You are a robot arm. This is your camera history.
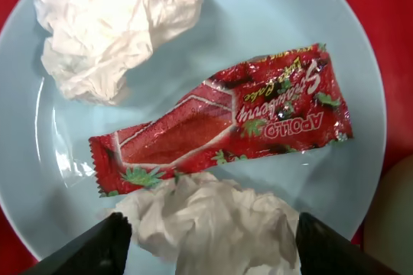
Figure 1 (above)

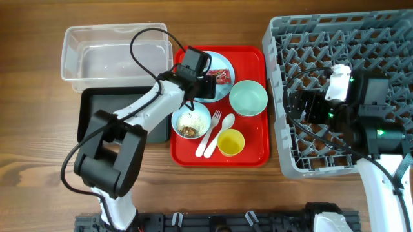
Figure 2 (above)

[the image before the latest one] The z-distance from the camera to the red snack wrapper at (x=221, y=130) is 4.8 in.
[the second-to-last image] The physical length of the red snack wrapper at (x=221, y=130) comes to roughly 5.2 in.
